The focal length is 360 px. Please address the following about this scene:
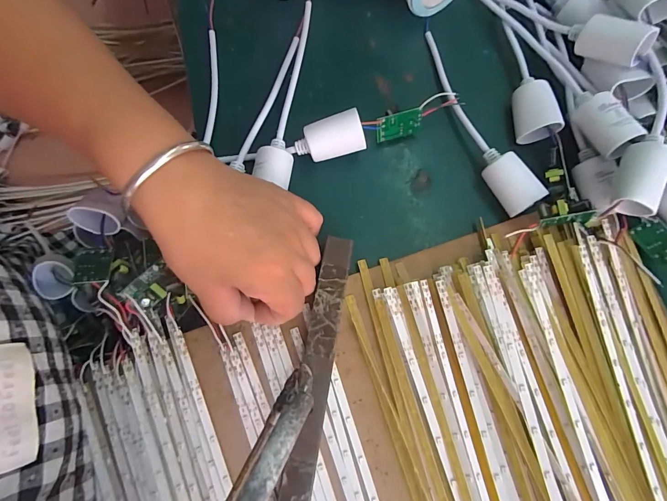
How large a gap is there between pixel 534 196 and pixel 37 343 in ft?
1.073

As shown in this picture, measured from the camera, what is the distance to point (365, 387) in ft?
0.817

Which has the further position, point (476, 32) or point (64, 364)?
point (476, 32)

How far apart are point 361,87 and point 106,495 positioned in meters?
0.350

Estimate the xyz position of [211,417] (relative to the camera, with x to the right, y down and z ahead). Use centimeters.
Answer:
(-8.1, 11.1, 23.7)

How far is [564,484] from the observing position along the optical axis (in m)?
0.213

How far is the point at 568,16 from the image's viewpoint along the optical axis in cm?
30.4

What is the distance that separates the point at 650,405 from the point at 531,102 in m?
0.234

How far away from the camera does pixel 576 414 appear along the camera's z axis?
22.2cm

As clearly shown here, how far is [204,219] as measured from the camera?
0.186 meters

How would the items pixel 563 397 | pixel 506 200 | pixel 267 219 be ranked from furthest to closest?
pixel 506 200 > pixel 563 397 > pixel 267 219

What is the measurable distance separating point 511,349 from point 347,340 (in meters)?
0.107

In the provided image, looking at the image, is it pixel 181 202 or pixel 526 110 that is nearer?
pixel 181 202

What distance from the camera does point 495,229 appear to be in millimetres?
279

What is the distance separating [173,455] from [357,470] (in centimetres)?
11.8

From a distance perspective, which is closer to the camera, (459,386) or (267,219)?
(267,219)

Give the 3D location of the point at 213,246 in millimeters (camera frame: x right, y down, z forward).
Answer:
(-64, -2, 189)

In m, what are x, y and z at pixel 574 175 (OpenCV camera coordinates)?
(0.189, -0.059, 0.280)

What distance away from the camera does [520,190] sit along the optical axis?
0.265 m

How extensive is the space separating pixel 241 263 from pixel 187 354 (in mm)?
96

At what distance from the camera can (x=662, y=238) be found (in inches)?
10.52

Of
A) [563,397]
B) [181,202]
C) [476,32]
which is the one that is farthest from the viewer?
[476,32]

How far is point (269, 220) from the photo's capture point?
0.674ft
